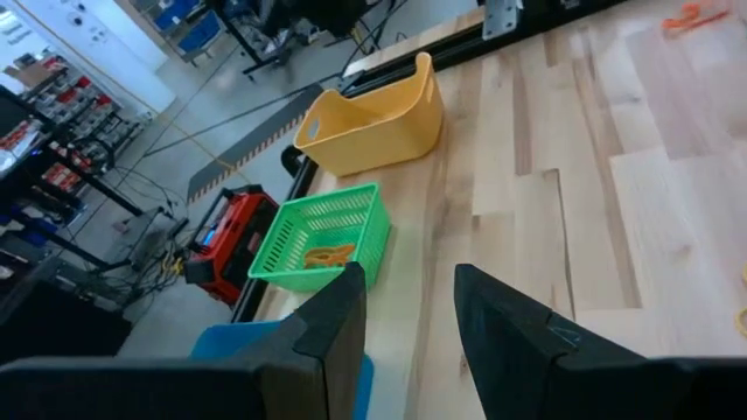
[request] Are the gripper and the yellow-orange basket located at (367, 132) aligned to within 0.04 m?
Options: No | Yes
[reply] Yes
